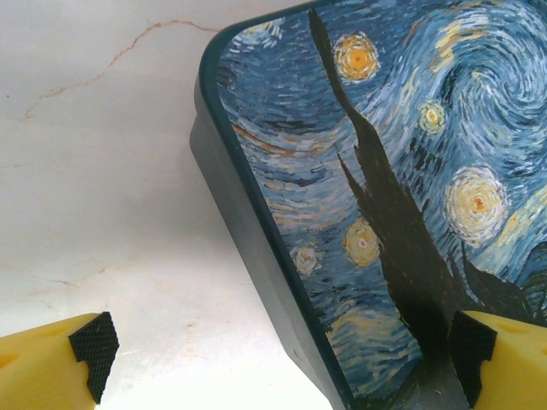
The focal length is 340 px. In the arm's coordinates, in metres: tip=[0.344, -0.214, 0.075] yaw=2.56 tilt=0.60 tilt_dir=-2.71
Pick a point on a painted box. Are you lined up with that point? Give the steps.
Painted box: pixel (369, 144)
Going straight down, the gripper lands at: (233, 290)
Gap right in the picture ≈ 0.027 m
Gap up in the picture ≈ 0.052 m
Picture right, in the arm's axes = (cos(yaw), sin(yaw)) = (cos(2.56), sin(2.56)) = (-0.836, 0.549)
Picture up, in the arm's axes = (-sin(yaw), cos(yaw)) = (-0.549, -0.836)
Move = gap right × picture right + gap up × picture up = 0.027 × (-0.836, 0.549) + 0.052 × (-0.549, -0.836) = (-0.051, -0.029) m
Target = tip + move = (0.344, -0.214) + (-0.051, -0.029) = (0.293, -0.243) m
Length of the move = √((-0.051)² + (-0.029)²) = 0.059 m
Lined up (within 0.02 m)? 0.059 ≥ 0.02, so no
